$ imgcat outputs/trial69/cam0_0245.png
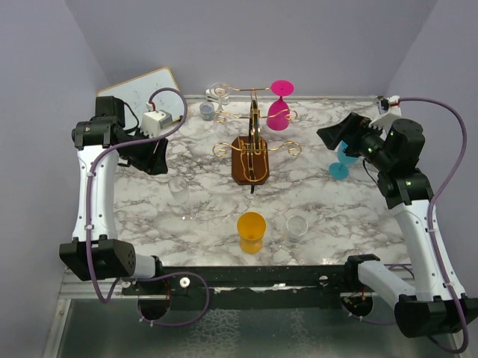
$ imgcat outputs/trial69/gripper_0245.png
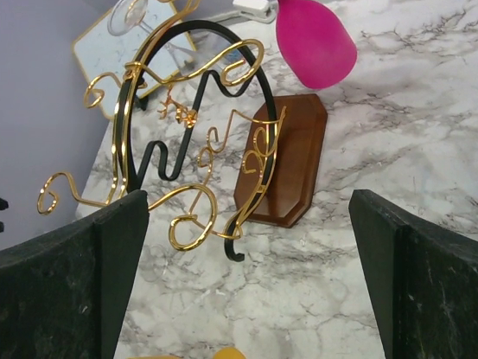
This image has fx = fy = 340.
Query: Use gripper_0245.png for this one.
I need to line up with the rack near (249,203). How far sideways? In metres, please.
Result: Left 0.013 m.
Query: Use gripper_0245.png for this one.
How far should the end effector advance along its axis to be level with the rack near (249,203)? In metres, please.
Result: Approx. 0.173 m.
